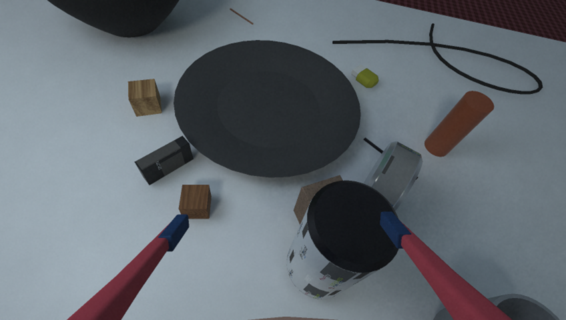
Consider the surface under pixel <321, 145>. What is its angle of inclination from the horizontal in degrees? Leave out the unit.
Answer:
19
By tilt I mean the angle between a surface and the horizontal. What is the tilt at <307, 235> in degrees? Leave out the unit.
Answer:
89
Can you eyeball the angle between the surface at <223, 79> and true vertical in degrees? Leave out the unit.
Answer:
72
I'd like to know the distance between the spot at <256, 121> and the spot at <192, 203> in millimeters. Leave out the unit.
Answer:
146
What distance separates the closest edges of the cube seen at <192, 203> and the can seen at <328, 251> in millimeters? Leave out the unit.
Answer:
90
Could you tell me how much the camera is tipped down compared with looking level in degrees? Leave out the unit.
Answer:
56
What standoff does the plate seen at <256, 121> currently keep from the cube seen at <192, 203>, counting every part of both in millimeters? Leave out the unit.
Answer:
29
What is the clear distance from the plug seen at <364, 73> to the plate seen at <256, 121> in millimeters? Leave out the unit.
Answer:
27
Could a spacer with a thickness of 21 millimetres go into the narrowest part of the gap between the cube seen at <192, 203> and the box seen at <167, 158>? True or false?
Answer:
True
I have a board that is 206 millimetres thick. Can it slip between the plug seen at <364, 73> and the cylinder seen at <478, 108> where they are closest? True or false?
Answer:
False
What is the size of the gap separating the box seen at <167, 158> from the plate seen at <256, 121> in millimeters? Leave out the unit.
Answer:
4
